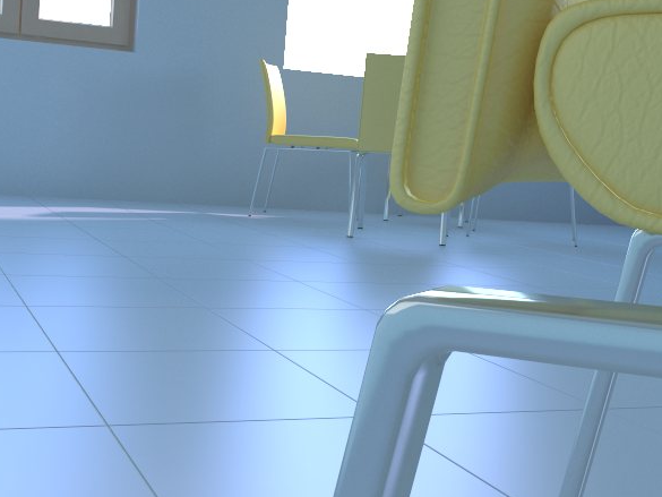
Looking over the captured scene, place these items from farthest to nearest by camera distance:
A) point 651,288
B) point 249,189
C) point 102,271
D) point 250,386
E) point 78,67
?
point 249,189
point 78,67
point 651,288
point 102,271
point 250,386

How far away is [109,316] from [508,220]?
164 inches

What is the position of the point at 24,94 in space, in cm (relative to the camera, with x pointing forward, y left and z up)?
(457, 142, 71)

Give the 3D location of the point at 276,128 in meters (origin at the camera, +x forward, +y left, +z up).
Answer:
(4.61, 0.25, 0.55)

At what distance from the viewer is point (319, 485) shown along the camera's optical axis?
1.02 m

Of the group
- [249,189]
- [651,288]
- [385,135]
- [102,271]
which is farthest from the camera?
[249,189]

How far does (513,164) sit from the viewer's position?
20 cm

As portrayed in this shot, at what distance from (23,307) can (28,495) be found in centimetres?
98

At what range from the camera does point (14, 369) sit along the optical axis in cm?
137

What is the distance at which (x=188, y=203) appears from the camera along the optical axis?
4957 millimetres

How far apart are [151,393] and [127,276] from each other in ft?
3.47

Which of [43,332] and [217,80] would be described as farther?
[217,80]

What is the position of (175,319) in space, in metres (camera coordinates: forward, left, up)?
(1.85, 0.29, -0.13)

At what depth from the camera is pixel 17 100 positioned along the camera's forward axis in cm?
456

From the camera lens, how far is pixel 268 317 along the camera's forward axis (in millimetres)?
1952

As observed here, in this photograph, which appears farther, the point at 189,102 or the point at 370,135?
the point at 189,102

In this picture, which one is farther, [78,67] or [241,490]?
[78,67]

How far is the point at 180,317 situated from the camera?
73.7 inches

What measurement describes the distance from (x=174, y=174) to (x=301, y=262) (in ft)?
7.05

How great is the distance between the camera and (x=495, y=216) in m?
5.69

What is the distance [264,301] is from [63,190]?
2823 mm

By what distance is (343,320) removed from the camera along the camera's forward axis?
1.98 meters

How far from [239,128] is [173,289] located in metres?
2.89
